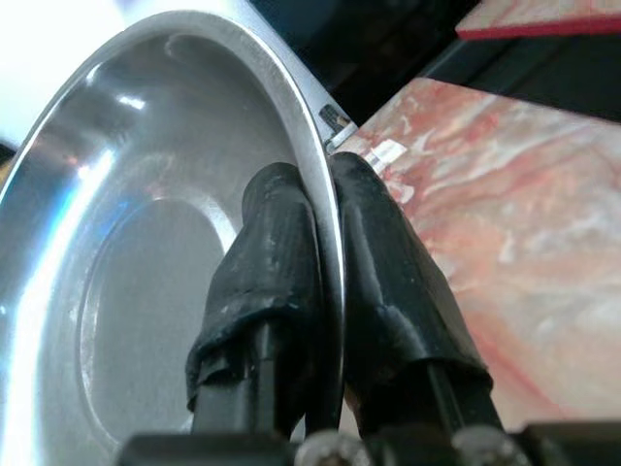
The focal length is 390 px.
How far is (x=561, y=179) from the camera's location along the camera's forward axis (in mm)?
285

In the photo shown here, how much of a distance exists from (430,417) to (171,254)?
10.5 cm

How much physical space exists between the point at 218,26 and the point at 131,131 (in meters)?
0.082

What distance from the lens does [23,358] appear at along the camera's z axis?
6.82 inches

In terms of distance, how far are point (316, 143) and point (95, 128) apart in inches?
5.43

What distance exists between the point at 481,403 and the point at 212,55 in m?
0.110

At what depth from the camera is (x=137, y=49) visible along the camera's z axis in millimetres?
135

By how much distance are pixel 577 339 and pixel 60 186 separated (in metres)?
0.261

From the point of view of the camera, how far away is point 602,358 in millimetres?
180

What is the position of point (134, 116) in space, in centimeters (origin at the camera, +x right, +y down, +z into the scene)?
(-7.2, -4.6, 16.0)

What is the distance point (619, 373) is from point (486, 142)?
10.97 inches

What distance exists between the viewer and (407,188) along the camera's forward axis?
0.461 m

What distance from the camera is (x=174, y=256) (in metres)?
0.140

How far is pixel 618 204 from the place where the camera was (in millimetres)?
233

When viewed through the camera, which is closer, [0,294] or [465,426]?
[465,426]

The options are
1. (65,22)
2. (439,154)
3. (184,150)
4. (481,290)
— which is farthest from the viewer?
(65,22)

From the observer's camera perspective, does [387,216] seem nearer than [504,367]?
Yes

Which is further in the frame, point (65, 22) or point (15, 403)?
point (65, 22)

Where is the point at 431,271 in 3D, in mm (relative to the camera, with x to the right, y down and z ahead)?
(20, 7, 63)

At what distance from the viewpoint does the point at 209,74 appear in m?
0.123

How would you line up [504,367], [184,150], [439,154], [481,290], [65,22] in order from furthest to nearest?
[65,22]
[439,154]
[481,290]
[504,367]
[184,150]

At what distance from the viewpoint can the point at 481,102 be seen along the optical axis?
47.2cm

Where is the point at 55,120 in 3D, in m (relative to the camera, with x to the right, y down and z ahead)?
(-0.111, -0.046, 0.170)
